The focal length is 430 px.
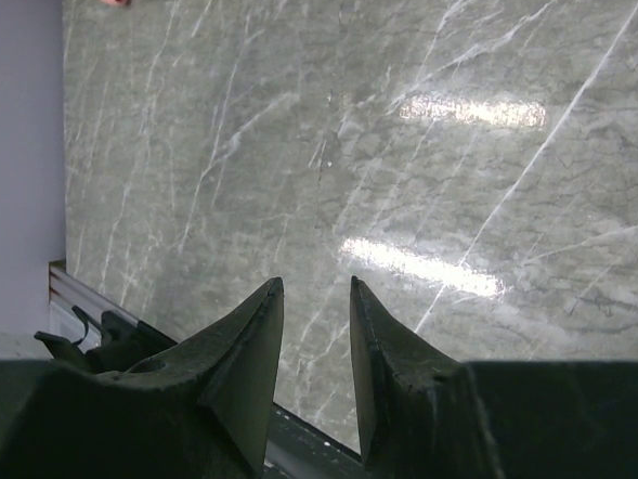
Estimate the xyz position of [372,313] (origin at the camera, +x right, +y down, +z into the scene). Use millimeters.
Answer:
(13, 19, 107)

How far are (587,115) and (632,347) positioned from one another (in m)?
0.14

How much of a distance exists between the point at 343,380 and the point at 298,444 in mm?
98

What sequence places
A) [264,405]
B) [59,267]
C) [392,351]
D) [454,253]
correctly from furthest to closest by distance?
[59,267], [454,253], [264,405], [392,351]

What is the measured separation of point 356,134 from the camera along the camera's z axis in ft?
1.15

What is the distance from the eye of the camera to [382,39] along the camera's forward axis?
0.33 meters

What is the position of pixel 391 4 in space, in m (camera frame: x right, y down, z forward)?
(0.055, -0.178, 0.318)

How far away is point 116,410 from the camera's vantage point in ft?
0.14

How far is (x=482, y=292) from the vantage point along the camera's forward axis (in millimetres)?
303

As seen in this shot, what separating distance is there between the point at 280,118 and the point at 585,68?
0.812ft

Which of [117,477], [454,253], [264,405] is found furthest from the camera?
[454,253]

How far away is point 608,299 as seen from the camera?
0.26 meters

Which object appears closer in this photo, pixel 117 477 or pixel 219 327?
pixel 117 477

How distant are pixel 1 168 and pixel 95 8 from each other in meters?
0.29

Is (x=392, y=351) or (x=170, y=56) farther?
(x=170, y=56)

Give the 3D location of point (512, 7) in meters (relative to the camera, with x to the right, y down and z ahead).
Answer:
(0.126, -0.151, 0.269)

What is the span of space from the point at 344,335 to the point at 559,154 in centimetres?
22.4

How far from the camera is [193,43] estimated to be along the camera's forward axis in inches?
18.06

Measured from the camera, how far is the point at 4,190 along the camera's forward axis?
671 millimetres

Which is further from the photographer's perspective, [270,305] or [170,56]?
[170,56]

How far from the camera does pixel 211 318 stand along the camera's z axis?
0.50 m

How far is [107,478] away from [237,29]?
0.44m

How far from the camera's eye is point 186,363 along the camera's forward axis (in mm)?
77
